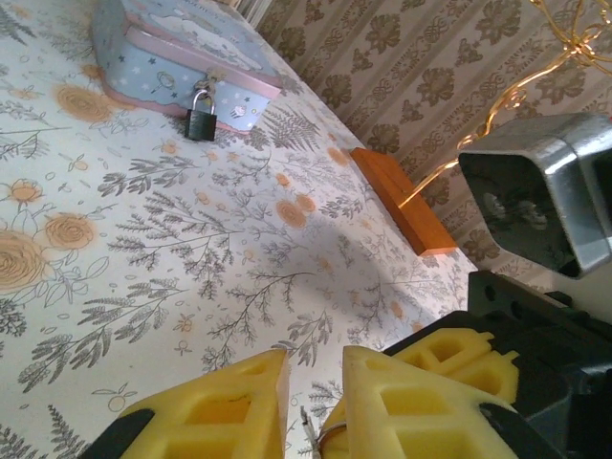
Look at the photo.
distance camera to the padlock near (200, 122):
38.1 centimeters
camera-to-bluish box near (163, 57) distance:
33.7 centimeters
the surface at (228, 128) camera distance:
44.1 centimeters
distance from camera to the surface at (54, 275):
22.1 centimeters
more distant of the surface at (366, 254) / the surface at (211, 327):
the surface at (366, 254)
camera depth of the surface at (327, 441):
11.1 centimeters
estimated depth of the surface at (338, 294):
37.8 centimeters
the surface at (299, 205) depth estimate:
43.9 centimeters
